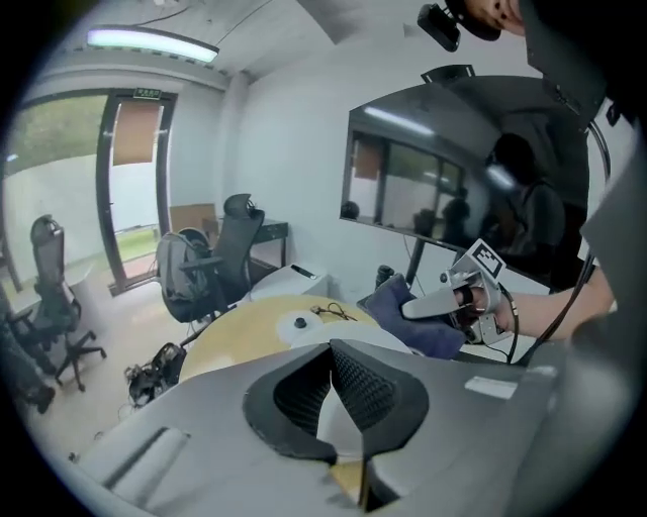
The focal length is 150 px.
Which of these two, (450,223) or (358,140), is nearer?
(450,223)

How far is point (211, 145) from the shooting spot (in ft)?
4.831

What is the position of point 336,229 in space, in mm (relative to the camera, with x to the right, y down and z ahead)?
(76, -249, 1237)

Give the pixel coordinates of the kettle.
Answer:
(331, 416)

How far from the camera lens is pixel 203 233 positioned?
80.0 centimetres

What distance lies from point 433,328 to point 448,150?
2.085 feet

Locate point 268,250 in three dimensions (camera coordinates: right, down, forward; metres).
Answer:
(-0.658, -0.102, 1.654)

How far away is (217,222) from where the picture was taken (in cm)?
135.6

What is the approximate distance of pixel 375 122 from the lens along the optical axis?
60.7cm

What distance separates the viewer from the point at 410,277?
75.6 centimetres

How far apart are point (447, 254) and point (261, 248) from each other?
178.3cm

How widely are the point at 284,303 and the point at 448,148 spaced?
0.853 m

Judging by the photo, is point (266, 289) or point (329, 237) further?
point (329, 237)

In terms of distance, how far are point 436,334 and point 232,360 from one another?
16.88 inches

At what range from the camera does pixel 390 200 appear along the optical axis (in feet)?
2.185

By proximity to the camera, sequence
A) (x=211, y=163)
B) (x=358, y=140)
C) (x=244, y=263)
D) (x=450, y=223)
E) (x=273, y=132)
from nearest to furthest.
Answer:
(x=450, y=223) → (x=358, y=140) → (x=244, y=263) → (x=273, y=132) → (x=211, y=163)

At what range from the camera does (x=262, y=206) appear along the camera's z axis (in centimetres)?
157.2

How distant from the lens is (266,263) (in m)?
1.670
